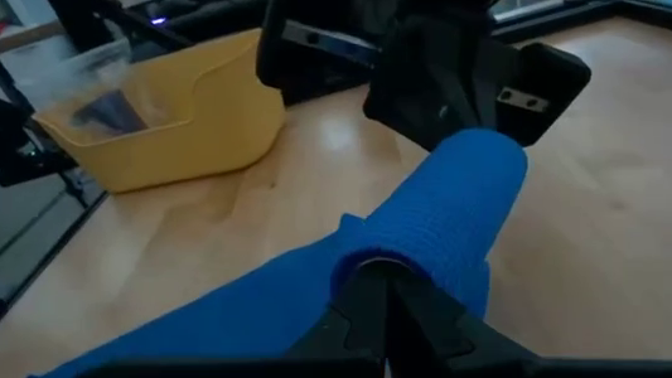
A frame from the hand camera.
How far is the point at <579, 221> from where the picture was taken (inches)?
around 10.5 in

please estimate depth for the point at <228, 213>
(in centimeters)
around 40.7 cm

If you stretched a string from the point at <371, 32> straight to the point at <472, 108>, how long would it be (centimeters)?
around 6.5 cm

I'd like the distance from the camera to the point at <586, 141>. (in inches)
around 13.3 in

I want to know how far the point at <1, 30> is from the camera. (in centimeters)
around 236.3 cm

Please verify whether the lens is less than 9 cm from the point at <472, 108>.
no

